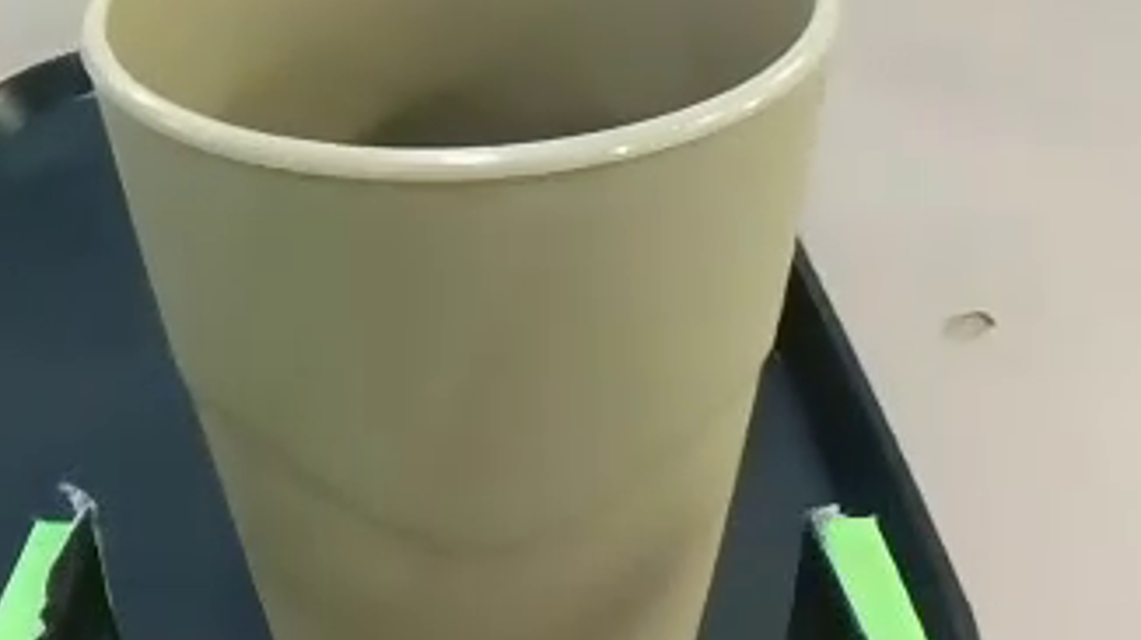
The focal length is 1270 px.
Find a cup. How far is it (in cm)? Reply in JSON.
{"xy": [547, 347], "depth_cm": 12.2}
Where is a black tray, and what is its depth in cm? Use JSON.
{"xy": [5, 372], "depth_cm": 32.9}
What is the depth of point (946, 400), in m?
0.305
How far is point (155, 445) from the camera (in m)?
0.303
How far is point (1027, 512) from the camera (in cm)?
27.1
